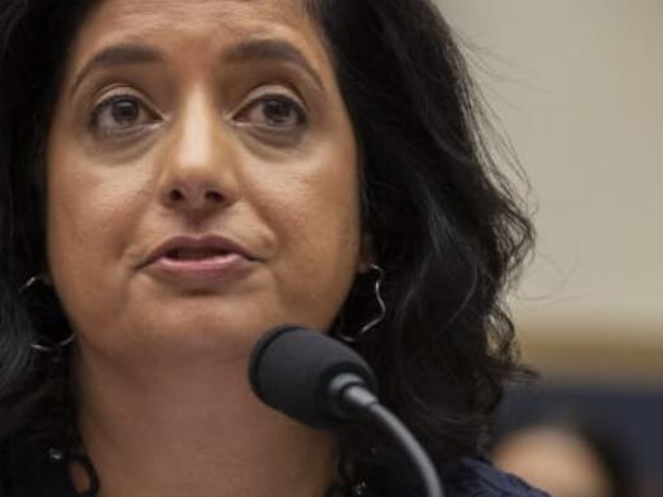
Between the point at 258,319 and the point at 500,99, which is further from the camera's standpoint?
the point at 500,99

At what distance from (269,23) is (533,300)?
101cm

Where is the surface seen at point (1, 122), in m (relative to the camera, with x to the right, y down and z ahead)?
(-0.34, -0.13, 5.45)

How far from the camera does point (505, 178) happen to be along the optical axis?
5.80 meters

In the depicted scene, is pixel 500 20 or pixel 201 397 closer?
pixel 201 397

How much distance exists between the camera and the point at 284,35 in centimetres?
520

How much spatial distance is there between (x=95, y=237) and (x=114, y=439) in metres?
0.35

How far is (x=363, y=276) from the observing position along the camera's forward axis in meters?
5.59

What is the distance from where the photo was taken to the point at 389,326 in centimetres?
551

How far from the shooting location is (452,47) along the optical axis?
5.59m

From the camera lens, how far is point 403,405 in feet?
17.9

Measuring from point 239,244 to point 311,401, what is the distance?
642 millimetres

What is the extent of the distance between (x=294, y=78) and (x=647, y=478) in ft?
26.4

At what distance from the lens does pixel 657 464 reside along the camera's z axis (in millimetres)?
13156

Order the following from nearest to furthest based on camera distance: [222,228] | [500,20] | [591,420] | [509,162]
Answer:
[222,228] < [509,162] < [591,420] < [500,20]

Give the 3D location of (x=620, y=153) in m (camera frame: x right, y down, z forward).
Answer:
(0.71, -0.23, 13.18)

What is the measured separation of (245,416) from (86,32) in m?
0.42

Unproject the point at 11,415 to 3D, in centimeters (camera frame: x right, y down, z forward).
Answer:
(-31, 16, 524)

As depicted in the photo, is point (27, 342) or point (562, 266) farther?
point (562, 266)

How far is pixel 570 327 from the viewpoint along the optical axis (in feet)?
42.3

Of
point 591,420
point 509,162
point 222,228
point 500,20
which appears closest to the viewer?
point 222,228

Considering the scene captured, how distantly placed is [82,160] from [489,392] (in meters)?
0.65

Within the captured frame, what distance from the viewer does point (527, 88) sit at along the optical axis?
1282 cm
